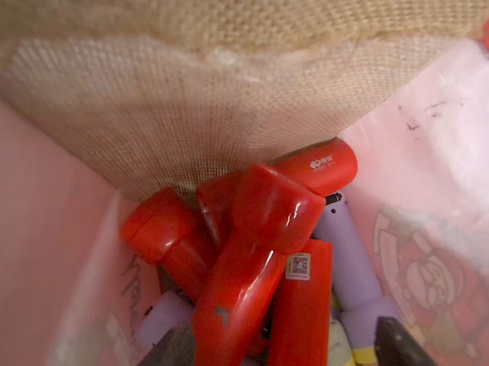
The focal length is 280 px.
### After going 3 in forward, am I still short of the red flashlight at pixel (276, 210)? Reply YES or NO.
NO.

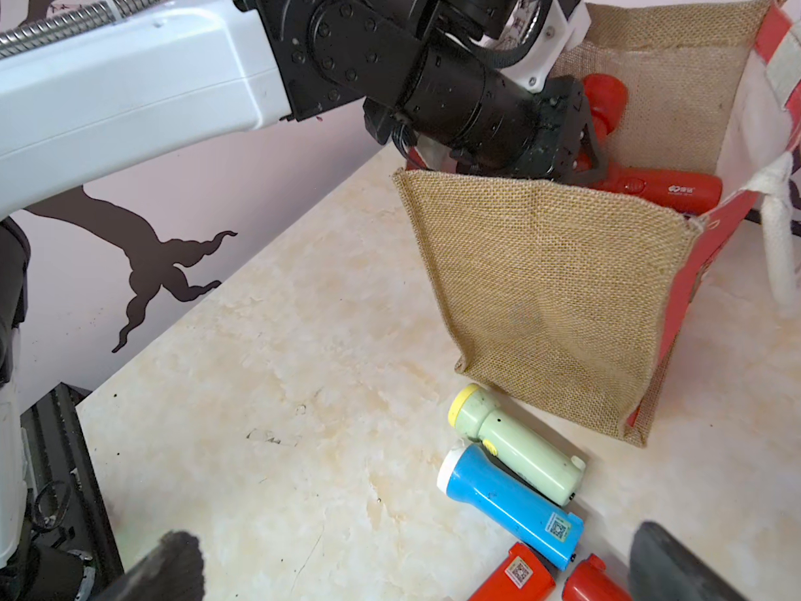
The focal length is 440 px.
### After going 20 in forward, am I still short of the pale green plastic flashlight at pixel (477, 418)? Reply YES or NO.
NO.

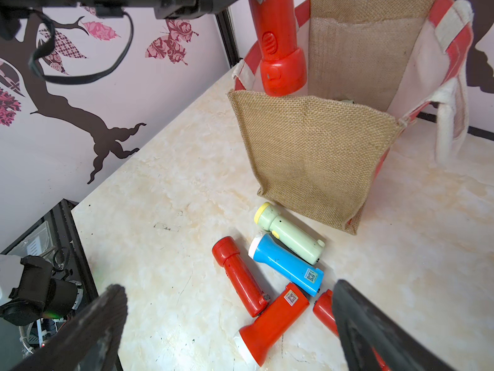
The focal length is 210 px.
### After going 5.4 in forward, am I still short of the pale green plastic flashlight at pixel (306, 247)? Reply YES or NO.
YES.

